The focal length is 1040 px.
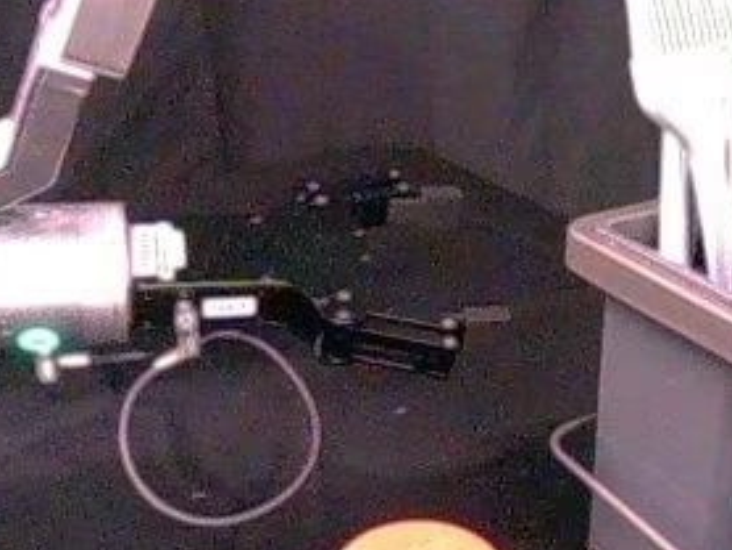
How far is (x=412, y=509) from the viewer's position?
18.12 inches

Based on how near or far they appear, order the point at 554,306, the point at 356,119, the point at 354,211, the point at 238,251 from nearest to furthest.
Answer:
1. the point at 238,251
2. the point at 354,211
3. the point at 554,306
4. the point at 356,119

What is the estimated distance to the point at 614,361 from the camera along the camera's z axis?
0.33 m

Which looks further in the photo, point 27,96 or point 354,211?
point 354,211

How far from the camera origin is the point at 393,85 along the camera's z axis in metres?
0.89

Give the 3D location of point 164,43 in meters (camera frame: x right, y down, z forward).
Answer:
(-0.157, -0.181, 0.801)

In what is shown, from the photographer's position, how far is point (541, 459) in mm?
492

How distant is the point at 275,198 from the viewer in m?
0.83

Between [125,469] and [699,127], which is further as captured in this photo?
[125,469]

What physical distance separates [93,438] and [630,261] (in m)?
0.30

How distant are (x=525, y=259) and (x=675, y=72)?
413 millimetres

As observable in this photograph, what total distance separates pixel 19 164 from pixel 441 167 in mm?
575

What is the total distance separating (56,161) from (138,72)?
46.4 cm

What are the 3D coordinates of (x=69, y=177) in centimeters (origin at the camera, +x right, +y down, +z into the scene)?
(-23.6, -7.8, 82.1)

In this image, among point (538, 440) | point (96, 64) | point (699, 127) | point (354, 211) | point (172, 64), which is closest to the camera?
point (699, 127)

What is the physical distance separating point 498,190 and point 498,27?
0.17 meters

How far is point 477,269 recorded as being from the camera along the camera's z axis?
67.7 cm

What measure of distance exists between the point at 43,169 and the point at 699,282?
0.722 feet

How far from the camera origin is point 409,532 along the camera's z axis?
17.9 centimetres

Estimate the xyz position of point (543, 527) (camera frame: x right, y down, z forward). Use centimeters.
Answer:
(7.6, 10.7, 44.6)

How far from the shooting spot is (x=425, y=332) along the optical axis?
405 mm

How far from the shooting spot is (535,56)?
907mm

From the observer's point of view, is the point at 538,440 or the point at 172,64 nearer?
the point at 538,440
